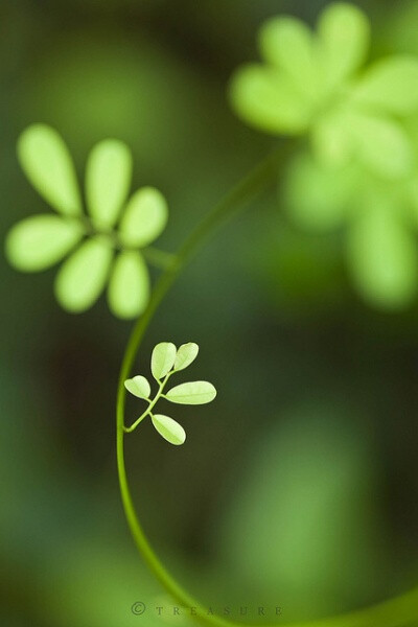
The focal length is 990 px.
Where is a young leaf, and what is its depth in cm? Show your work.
Pixel: (49, 167)
Opposite edges: (29, 126), (73, 214)
Size in pixels = √((73 - 29)² + (214 - 126)²) = 98 px
Actual size ≈ 1.4 cm
Distance = focal length · actual size / size in pixels = 990 · 1.4 / 98 = 14.1 cm
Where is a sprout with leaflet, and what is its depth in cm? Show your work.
Pixel: (94, 231)
Opposite edges: (40, 124), (132, 317)
Size in pixels = √((132 - 40)² + (317 - 124)²) = 214 px
Actual size ≈ 3.1 cm
Distance = focal length · actual size / size in pixels = 990 · 3.1 / 214 = 14.3 cm
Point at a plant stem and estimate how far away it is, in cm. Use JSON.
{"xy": [149, 405], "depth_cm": 12.3}
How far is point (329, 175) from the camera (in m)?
0.178
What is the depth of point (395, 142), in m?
0.134
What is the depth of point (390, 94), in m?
0.134
